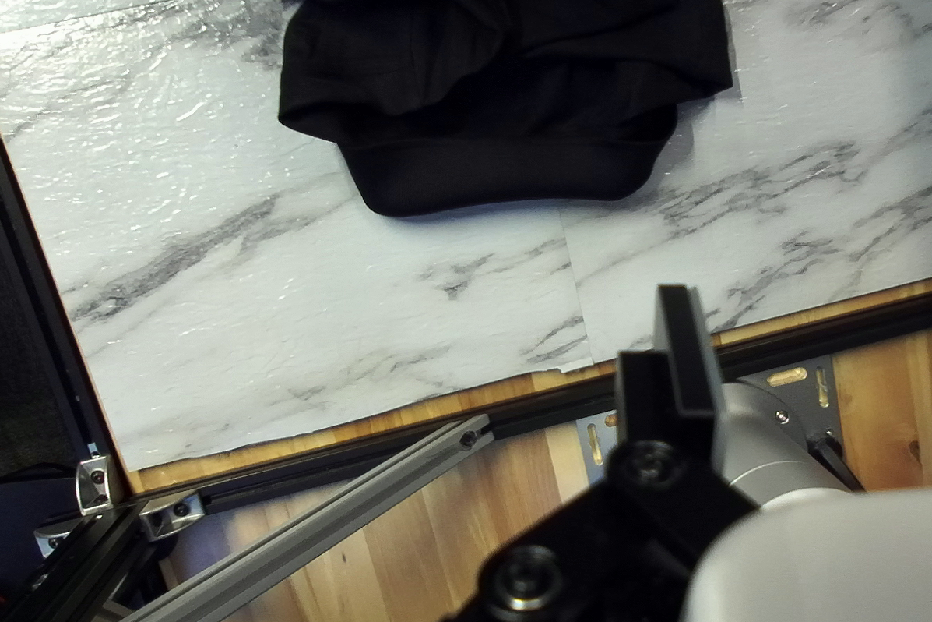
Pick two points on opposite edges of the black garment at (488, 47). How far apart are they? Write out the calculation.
Actual span ≈ 26.1 cm
Opposite edges: (285, 47), (726, 47)
Apparent span = 726 − 285 = 441 px
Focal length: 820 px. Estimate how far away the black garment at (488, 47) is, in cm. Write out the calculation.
Depth = focal length × actual span ÷ apparent span = 820 × 26.1 ÷ 441 = 48.5 cm
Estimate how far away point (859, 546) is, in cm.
7.2
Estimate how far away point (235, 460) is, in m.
0.531
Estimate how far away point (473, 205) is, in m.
0.522
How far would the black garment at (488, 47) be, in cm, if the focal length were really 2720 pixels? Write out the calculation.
Depth = focal length × actual span ÷ apparent span = 2720 × 26.1 ÷ 441 = 161.0 cm
